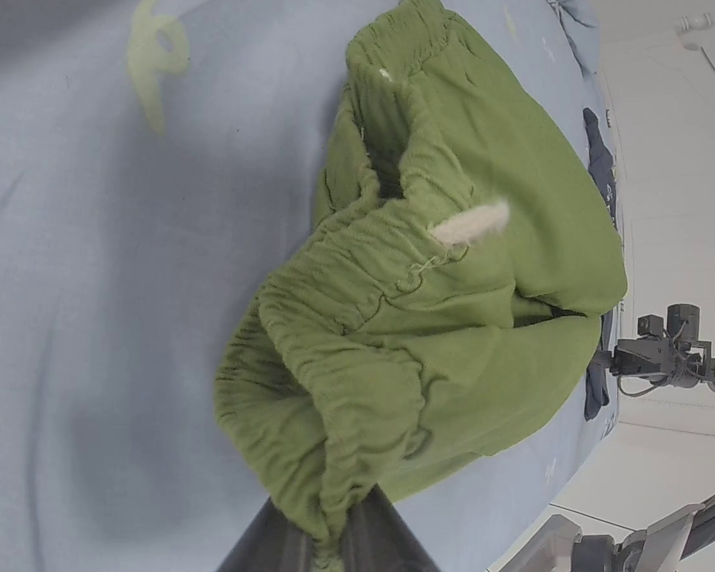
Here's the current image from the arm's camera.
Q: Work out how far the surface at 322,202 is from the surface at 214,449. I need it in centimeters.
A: I'd say 9.3 centimeters.
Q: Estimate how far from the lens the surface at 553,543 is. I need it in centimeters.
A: Roughly 39.9 centimeters from the viewpoint.
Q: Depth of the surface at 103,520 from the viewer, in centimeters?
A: The depth is 6.4 centimeters.
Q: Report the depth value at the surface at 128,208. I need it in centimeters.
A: Somewhere near 7.8 centimeters.
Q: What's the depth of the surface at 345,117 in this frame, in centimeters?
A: 11.8 centimeters, roughly.
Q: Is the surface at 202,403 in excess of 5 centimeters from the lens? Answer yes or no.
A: yes
